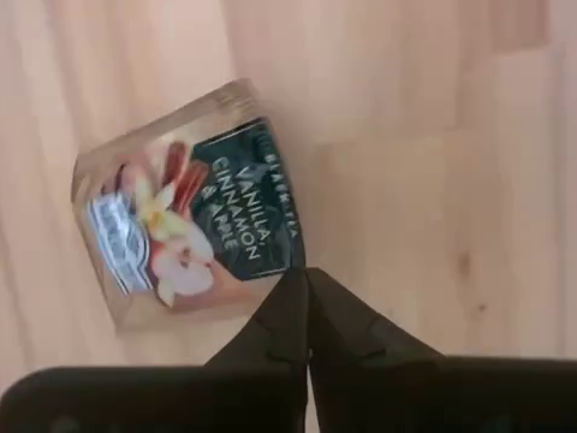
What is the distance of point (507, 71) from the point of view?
12.1 cm

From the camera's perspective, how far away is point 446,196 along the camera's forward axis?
128 mm

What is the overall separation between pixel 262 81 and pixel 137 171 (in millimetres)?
48

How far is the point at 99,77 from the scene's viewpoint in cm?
12.5

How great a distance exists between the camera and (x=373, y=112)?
0.407ft

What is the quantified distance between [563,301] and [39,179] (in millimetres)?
182

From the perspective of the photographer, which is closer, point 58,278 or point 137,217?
point 137,217

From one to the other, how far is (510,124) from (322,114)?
0.058 meters

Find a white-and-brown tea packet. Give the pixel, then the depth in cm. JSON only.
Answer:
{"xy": [186, 223], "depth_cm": 11.1}

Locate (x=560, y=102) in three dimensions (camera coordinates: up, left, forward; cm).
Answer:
(3.4, -8.2, 12.2)

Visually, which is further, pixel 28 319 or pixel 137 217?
pixel 28 319

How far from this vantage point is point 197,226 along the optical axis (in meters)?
0.111

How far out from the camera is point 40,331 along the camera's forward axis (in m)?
0.140

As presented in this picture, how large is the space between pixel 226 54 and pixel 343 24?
3.7 centimetres

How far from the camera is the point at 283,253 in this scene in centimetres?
11.1

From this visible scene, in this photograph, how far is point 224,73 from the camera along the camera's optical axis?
0.405 feet

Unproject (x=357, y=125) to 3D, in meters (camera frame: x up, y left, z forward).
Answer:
(0.029, -0.022, 0.125)
